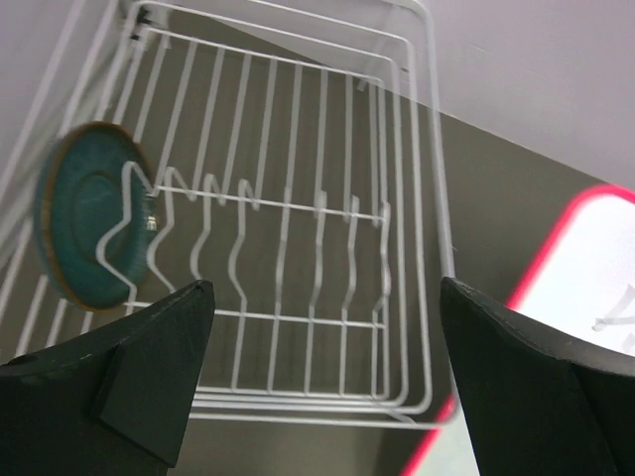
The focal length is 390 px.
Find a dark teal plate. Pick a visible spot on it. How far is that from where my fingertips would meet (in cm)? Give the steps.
Where the fingertips would meet: pixel (325, 288), depth ≈ 14.9 cm
Dark teal plate: pixel (87, 212), depth ≈ 26.8 cm
Ahead = object depth − fingertip depth = 26.8 − 14.9 = 11.9 cm
Right of the fingertips ≈ -16.5 cm
Down from the fingertips ≈ -3.7 cm
Total distance = √(ahead² + right² + down²) = √(11.9² + (-16.5)² + (-3.7)²) = 20.7 cm
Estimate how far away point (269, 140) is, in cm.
42.0
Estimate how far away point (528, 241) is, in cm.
46.4
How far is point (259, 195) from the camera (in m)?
0.388
